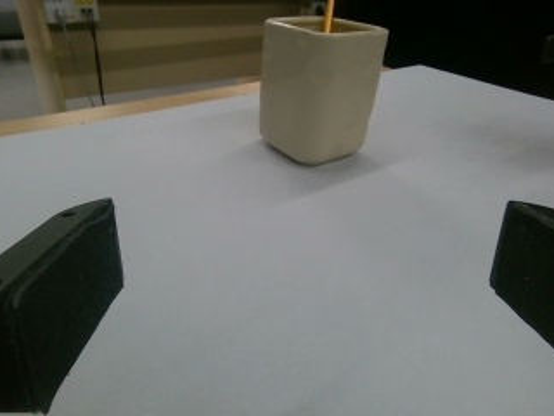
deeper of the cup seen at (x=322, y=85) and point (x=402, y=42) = point (x=402, y=42)
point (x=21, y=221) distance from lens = 237 mm
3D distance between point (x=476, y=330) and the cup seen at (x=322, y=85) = 191 mm
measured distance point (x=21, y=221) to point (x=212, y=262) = 131 mm
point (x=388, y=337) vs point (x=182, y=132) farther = point (x=182, y=132)
